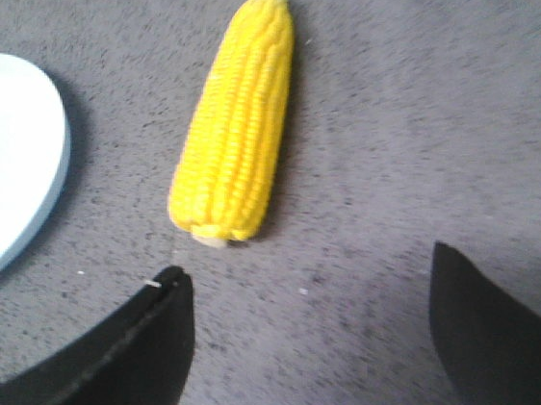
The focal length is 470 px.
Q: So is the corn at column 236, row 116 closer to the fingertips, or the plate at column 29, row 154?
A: The corn.
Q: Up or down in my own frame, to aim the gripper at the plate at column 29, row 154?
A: Down.
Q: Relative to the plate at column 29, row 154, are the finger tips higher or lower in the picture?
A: Lower.
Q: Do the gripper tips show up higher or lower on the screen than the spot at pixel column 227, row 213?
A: Lower.
